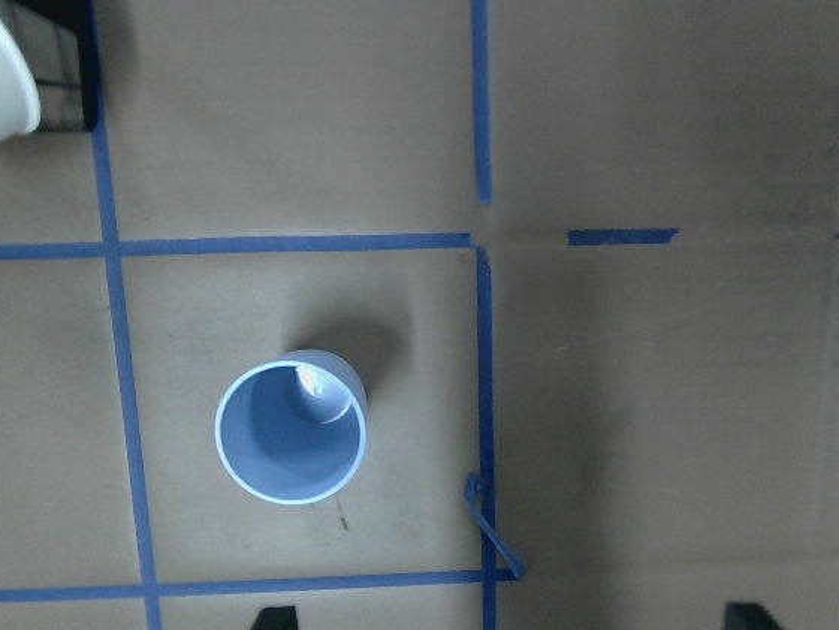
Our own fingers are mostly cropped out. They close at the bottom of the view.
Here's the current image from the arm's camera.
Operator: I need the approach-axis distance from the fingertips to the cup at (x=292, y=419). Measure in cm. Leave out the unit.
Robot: 30.4
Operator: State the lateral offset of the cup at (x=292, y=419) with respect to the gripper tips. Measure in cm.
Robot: left 12.5
